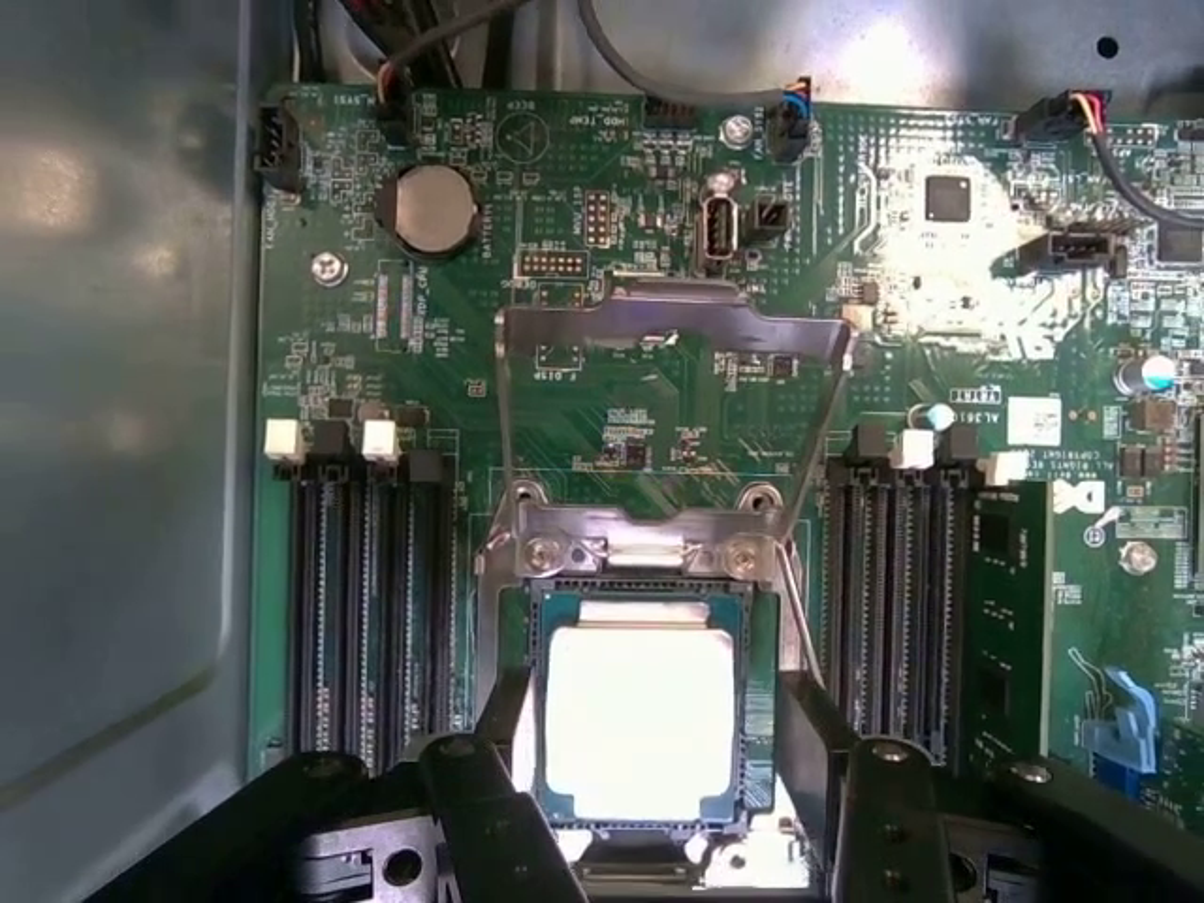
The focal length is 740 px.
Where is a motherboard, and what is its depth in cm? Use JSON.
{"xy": [992, 535], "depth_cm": 16.3}
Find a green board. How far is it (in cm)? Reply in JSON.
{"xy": [913, 202], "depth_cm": 17.7}
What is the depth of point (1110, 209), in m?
0.179
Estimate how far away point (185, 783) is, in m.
0.151
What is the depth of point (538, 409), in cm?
17.4
